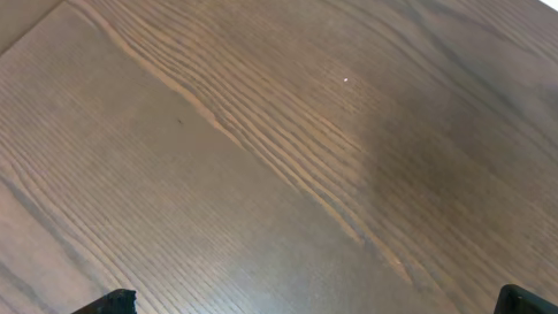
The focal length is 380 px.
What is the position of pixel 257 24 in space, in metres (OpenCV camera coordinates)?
(-0.024, -0.152, 0.440)

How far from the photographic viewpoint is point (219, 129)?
0.406m

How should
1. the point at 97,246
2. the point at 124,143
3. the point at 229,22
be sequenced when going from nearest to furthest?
the point at 97,246 → the point at 124,143 → the point at 229,22

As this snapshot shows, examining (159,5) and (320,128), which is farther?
(159,5)

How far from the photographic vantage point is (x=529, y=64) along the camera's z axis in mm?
390

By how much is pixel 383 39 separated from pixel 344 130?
0.118 metres

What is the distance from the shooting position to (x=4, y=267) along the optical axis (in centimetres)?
38.5

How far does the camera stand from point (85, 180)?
0.404 meters

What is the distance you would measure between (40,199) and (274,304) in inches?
10.44

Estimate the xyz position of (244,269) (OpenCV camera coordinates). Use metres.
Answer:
(-0.033, 0.109, 0.359)

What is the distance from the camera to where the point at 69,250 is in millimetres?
383

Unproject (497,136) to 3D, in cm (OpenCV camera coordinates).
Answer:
(22.7, -2.2, 37.1)

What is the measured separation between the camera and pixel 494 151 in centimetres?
36.7

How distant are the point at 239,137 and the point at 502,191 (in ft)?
0.894

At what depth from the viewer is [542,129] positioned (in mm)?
368

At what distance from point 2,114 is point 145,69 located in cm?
16.4

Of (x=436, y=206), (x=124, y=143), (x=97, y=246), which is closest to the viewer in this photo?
(x=436, y=206)

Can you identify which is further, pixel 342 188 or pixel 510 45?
pixel 510 45

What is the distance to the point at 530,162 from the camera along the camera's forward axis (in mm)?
359

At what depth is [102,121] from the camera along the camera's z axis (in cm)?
42.2

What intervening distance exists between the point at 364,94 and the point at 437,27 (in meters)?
0.120

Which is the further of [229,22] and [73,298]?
[229,22]

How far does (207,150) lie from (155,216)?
0.085 metres
